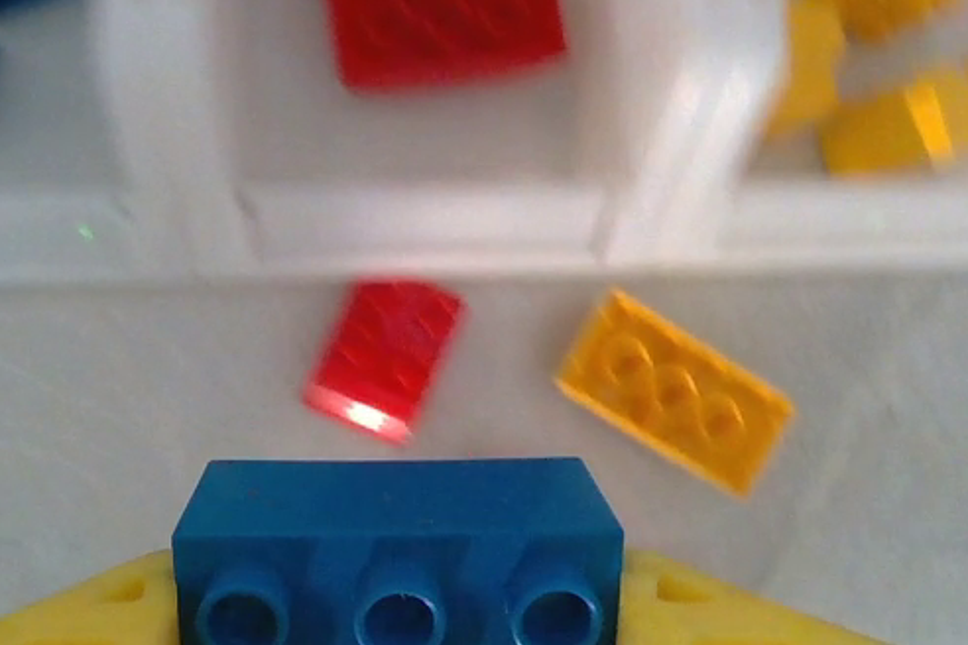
**Question:** Moving the yellow lego at (634,370) toward the red lego at (372,376): is that a move to the left or to the right in this view? Answer in JSON.
**Answer:** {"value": "left"}

**Question:** I'm curious, is the yellow lego at (634,370) narrower than 2 centimeters? Answer in JSON.
**Answer:** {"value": false}

**Question:** Is the red lego at (372,376) less broad than 1 centimeter? Answer in JSON.
**Answer:** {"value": false}

